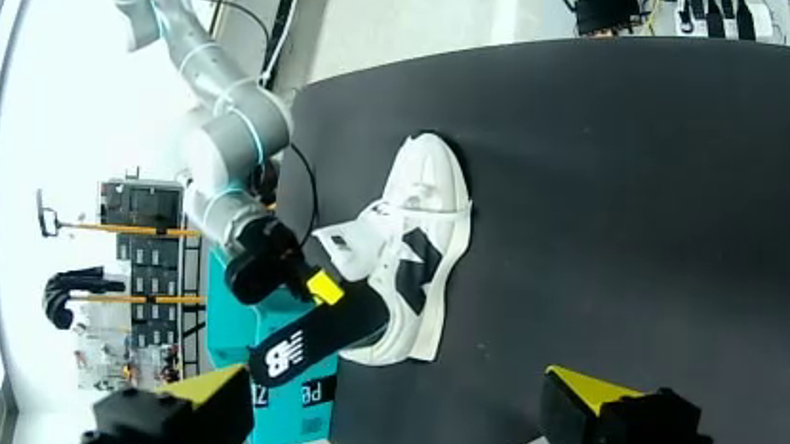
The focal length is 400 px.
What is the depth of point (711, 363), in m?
0.237
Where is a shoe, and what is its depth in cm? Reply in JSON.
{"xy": [406, 242], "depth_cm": 44.6}
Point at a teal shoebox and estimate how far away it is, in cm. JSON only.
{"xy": [292, 412], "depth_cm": 64.3}
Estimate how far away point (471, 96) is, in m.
0.468
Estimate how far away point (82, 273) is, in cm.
207.2
